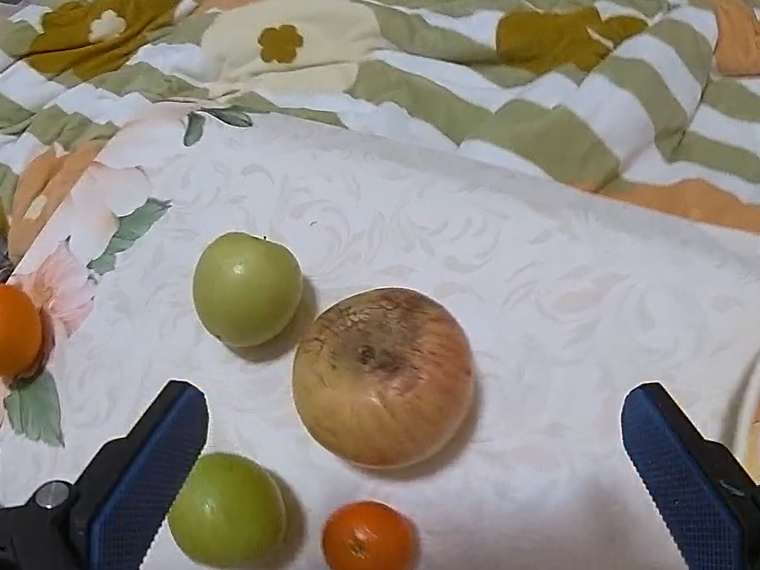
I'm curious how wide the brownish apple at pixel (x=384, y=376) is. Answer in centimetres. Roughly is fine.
~7 centimetres
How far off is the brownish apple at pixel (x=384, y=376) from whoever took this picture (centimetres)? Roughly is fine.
~17 centimetres
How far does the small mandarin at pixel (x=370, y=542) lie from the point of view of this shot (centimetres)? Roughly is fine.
~16 centimetres
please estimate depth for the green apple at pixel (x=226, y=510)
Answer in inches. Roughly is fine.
~6 inches
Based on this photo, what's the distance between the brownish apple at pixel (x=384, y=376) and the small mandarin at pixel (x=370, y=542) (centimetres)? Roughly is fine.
~7 centimetres
